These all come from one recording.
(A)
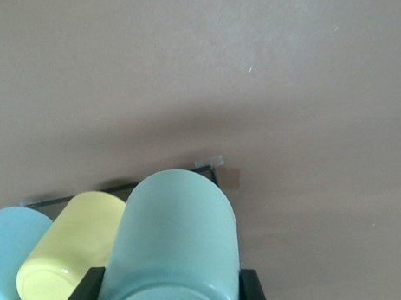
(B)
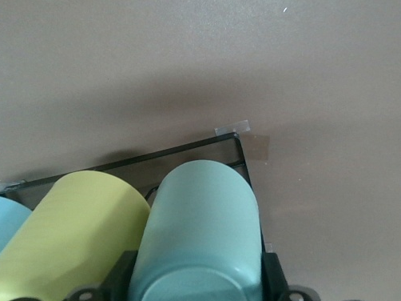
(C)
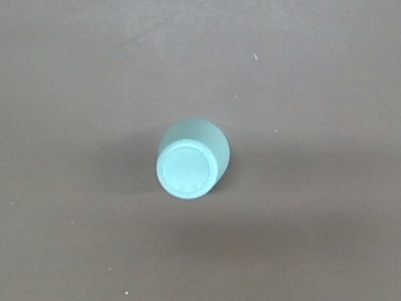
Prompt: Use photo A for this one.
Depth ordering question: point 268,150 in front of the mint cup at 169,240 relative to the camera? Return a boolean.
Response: false

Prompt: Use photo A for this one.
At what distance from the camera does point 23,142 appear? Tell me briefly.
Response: About 14.3 in.

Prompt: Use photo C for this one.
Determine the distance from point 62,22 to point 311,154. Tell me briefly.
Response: approx 11.6 in

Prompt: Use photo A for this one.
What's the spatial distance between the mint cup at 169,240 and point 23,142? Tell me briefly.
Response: About 11.5 in.

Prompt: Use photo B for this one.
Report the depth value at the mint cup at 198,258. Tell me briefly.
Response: Somewhere near 4.9 in.

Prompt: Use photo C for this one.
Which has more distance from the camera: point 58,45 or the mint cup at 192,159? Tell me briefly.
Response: Point 58,45 is further away.

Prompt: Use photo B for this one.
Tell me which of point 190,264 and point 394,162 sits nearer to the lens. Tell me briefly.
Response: Going with point 190,264.

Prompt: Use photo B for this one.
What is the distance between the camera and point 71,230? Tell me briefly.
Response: It's about 6.2 in away.

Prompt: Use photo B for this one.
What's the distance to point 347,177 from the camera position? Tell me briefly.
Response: Roughly 11.1 in from the viewpoint.

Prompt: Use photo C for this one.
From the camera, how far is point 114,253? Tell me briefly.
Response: Approximately 23.1 in.

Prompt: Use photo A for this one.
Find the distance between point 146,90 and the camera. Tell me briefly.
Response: 13.6 in.

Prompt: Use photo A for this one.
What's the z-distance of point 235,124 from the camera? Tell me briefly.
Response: 13.9 in or so.

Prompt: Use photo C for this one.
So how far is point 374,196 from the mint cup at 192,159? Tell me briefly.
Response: My estimate is 8.4 in.

